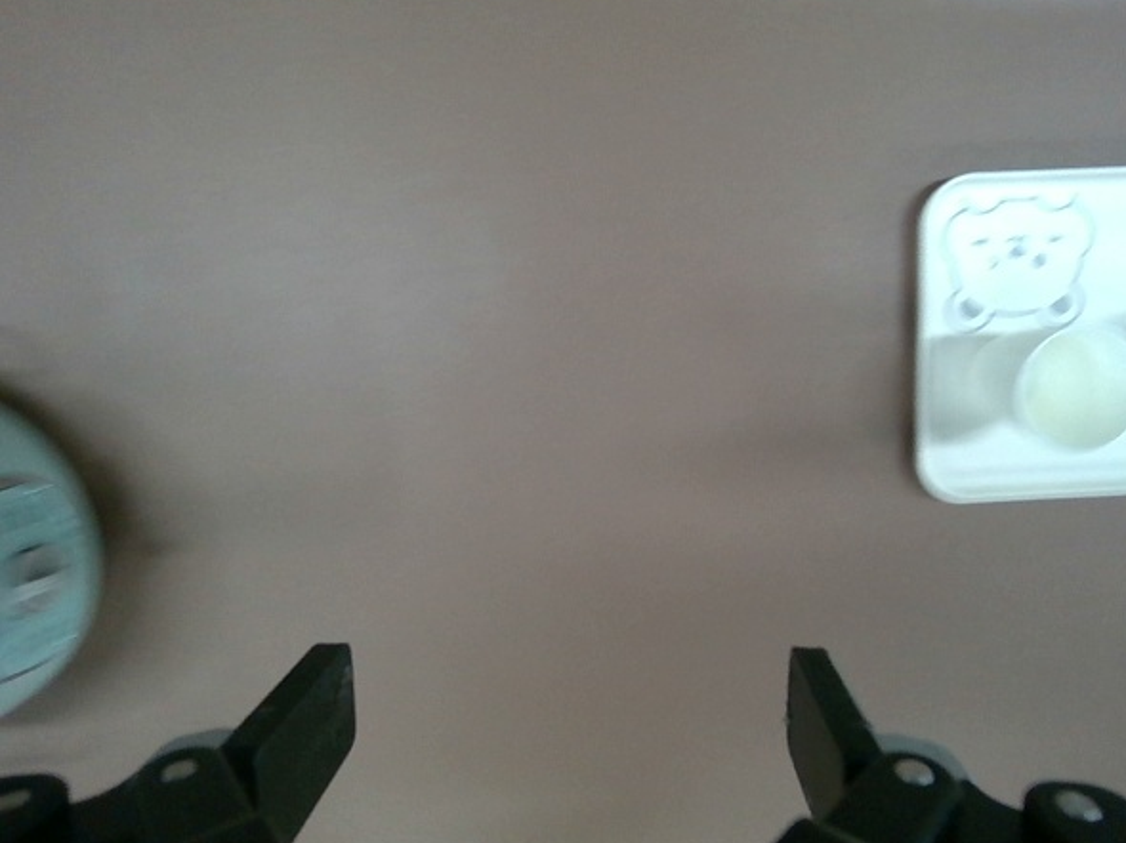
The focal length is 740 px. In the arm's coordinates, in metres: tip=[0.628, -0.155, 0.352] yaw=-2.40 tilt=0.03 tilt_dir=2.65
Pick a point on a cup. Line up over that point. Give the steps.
Cup: pixel (1079, 391)
Going straight down, the gripper lands at: (597, 437)
Offset right in the picture ≈ 0.315 m
Offset up in the picture ≈ 0.030 m
Picture right, in the arm's axes = (cos(yaw), sin(yaw)) = (cos(-2.40), sin(-2.40)) = (-0.737, -0.675)
Picture up, in the arm's axes = (-sin(yaw), cos(yaw)) = (0.675, -0.737)
Move = offset right × picture right + offset up × picture up = 0.315 × (-0.737, -0.675) + 0.030 × (0.675, -0.737) = (-0.212, -0.235) m
Target = tip + move = (0.628, -0.155) + (-0.212, -0.235) = (0.416, -0.390) m
Distance to move = √((-0.212)² + (-0.235)²) = 0.316 m
Already lined up (within 0.02 m)? 0.316 ≥ 0.02, so no
